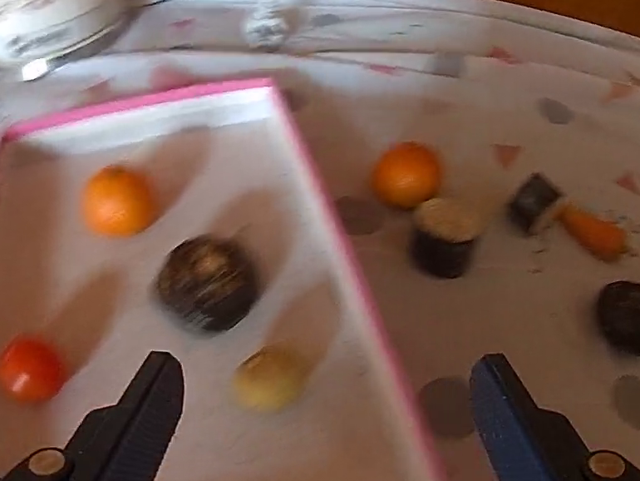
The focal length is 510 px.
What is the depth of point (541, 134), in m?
0.359
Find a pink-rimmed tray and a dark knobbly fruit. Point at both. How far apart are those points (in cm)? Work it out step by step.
Pink-rimmed tray: pixel (380, 368), depth: about 20.0 cm
Dark knobbly fruit: pixel (207, 283), depth: about 21.5 cm
Offset across the image: about 8.0 cm
Depth offset = 21.5 - 20.0 = 1.5 cm
Straight-line distance = sqrt(offset across the image^2 + depth offset^2) = sqrt(8.0^2 + 1.5^2) = 8.1 cm
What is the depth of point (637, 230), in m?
0.300
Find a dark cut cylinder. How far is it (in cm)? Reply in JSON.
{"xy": [444, 237], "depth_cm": 24.4}
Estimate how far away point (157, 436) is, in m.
0.092
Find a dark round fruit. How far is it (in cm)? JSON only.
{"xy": [629, 314], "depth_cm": 22.6}
